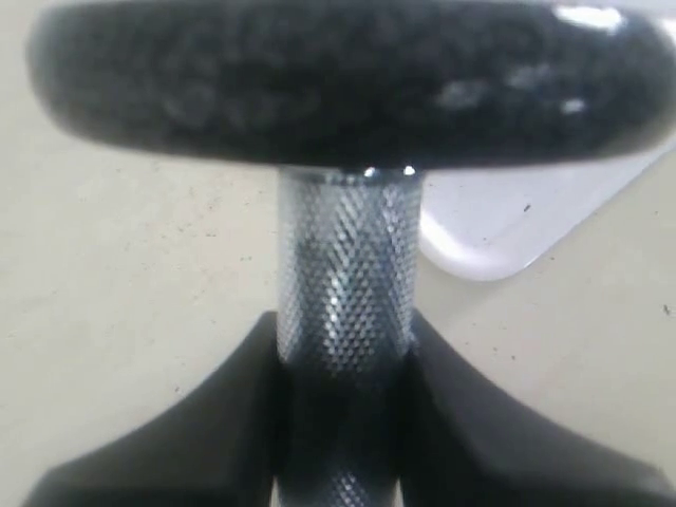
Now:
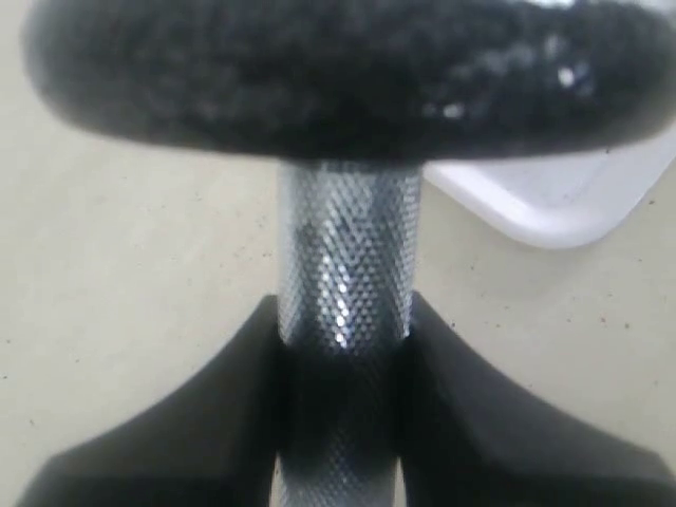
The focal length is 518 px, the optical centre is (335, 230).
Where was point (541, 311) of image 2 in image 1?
[446, 329]
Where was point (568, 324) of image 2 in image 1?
[465, 345]
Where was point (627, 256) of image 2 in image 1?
[524, 298]
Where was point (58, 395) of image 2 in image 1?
out of view
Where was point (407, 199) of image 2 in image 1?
moved
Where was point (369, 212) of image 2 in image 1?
moved
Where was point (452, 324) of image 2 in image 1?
hidden
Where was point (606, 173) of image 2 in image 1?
[521, 227]
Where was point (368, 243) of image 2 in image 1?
moved
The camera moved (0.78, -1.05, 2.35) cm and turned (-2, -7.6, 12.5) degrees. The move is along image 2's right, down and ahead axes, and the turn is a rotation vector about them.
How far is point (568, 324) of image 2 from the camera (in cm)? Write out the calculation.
Same point in image 1: (465, 345)
Lens distortion: small
Without the rotation = (465, 345) rotated by (2, 7.6, -12.5) degrees = (561, 292)
Disparity in y = 292 − 324 = -32 px
Pixels from centre = 292 − 230 = 62 px
Depth = (focal length × move down − pixels from centre × move ahead) ÷ disparity = (518 × (-1.05) − 62 × 2.35) ÷ (-32) = (-543.9 − 145.7) ÷ (-32) = -689.6 ÷ (-32) = 21.6 cm
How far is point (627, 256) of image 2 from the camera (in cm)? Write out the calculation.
Same point in image 1: (524, 298)
Lens distortion: small
Without the rotation = (524, 298) rotated by (2, 7.6, -12.5) degrees = (614, 231)
Disparity in y = 231 − 256 = -25 px
Pixels from centre = 231 − 230 = 1 px
Depth = (focal length × move down − pixels from centre × move ahead) ÷ disparity = (518 × (-1.05) − 1 × 2.35) ÷ (-25) = (-543.9 − 2.35) ÷ (-25) = -546.25 ÷ (-25) = 21.9 cm
